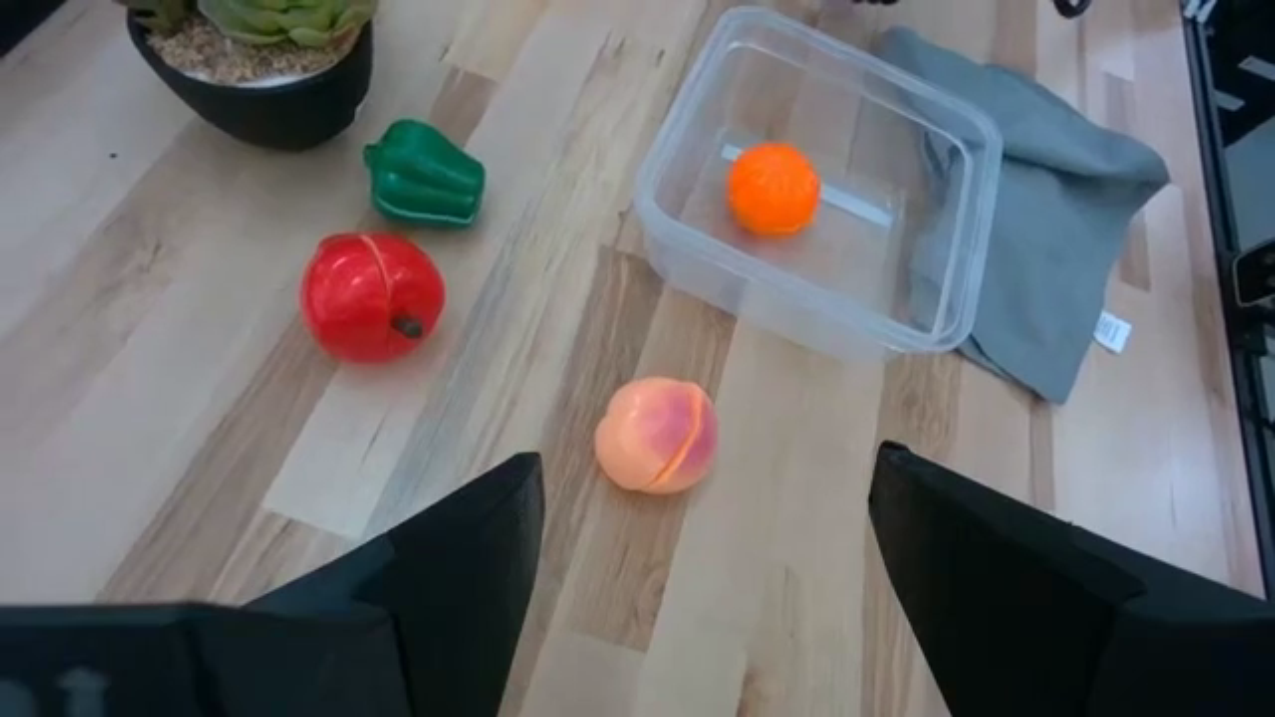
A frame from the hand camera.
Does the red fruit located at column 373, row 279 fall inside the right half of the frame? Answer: No.
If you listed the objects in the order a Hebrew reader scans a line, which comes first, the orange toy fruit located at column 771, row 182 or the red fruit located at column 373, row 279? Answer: The orange toy fruit.
